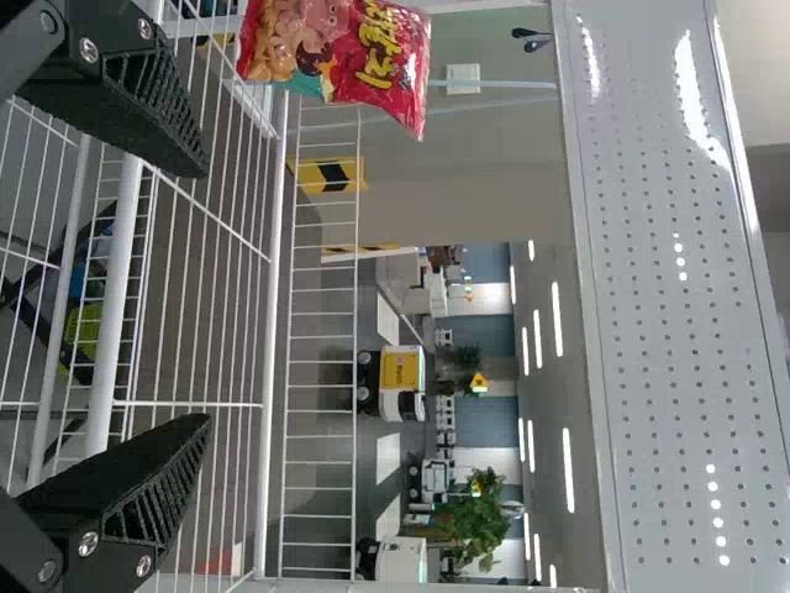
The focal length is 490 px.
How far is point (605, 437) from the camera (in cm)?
47.4
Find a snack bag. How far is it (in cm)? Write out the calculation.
Pixel: (333, 50)
Edges: (242, 25), (428, 77)
Apparent span = √((428 − 242)² + (77 − 25)²) = 193 px
Real span ≈ 21.6 cm
Distance = focal length × real span / apparent span = 490 × 21.6 / 193 = 54.8 cm
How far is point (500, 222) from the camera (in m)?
2.139
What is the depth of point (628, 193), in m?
0.537
